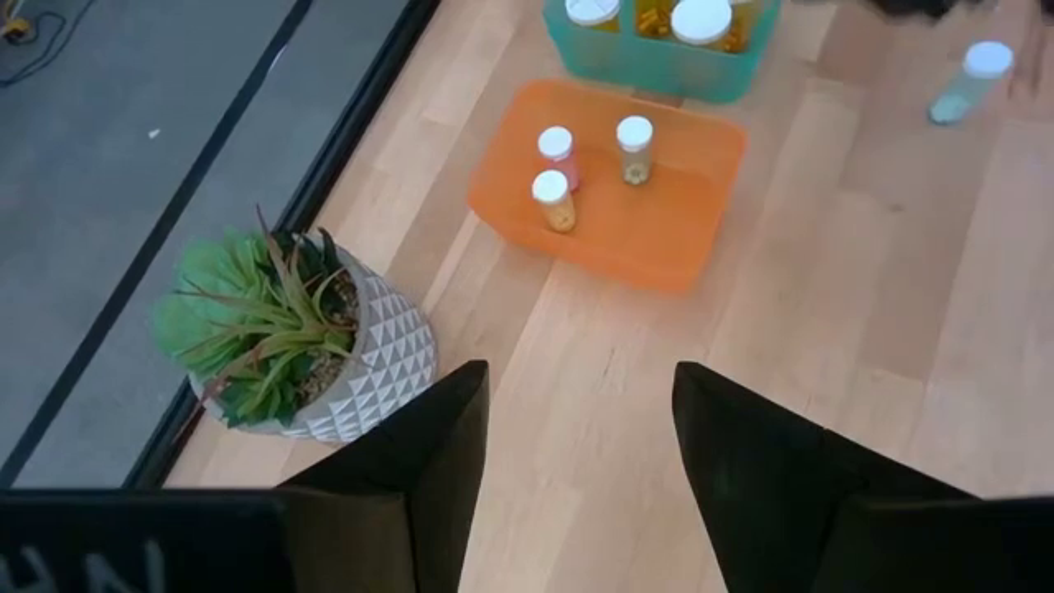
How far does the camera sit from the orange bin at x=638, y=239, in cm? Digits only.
44.4
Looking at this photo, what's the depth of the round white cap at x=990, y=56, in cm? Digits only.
36.6
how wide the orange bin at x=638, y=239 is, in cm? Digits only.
13.3
